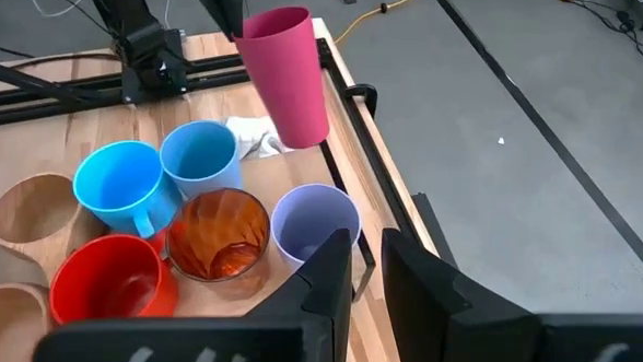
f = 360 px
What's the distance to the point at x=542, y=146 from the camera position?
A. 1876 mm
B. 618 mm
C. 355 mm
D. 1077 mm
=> A
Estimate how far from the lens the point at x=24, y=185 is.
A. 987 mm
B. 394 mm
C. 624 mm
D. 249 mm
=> B
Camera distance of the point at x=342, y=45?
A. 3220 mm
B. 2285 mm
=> B
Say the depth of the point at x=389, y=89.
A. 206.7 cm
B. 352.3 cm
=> A
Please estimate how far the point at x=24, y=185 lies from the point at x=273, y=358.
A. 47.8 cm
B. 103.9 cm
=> A
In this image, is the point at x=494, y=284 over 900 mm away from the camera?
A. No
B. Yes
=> B
